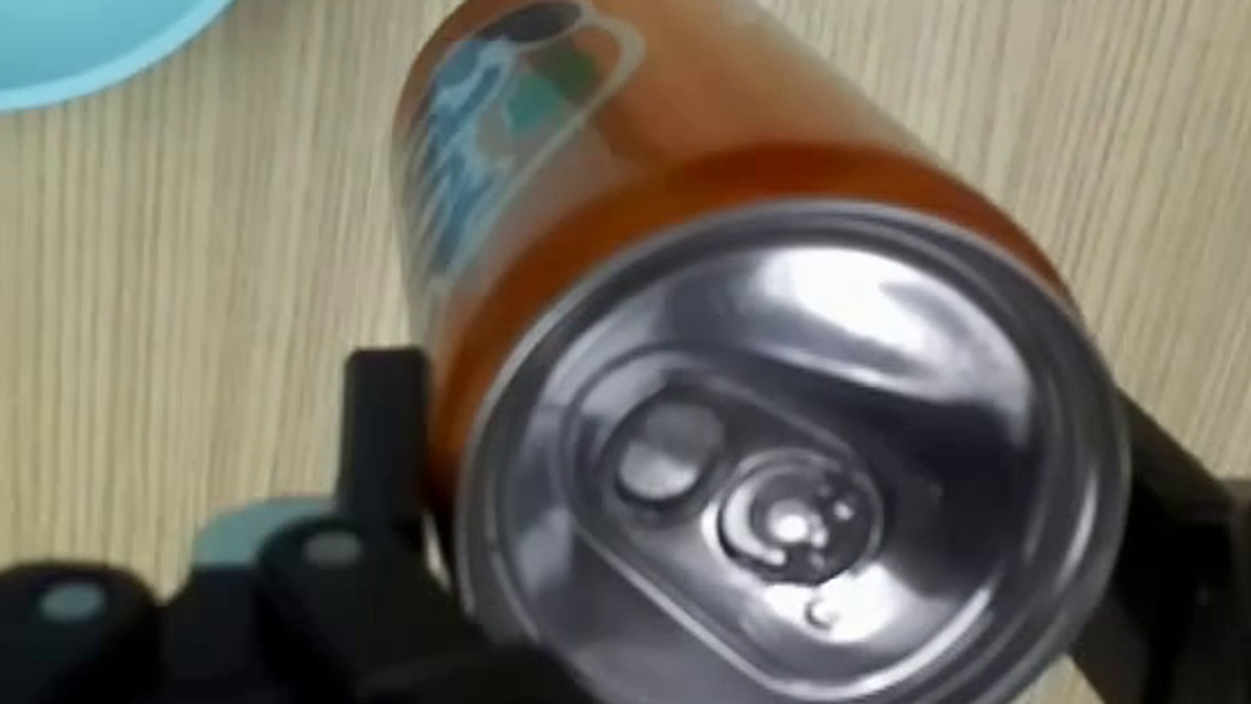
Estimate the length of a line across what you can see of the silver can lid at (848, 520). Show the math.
Actual span ≈ 5.1 cm
Endpoints: (571, 293), (1038, 676)
Apparent span = √((1038 - 571)² + (676 - 293)²) = 604 px
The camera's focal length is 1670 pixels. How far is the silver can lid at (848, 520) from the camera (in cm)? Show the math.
Depth = focal length × actual span / apparent span = 1670 × 5.1 / 604 = 14.1 cm
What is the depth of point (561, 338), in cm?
13.4
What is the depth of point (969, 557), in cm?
13.8
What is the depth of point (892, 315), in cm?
13.3
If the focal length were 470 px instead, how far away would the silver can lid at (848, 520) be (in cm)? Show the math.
Depth = focal length × actual span / apparent span = 470 × 5.1 / 604 = 4.0 cm
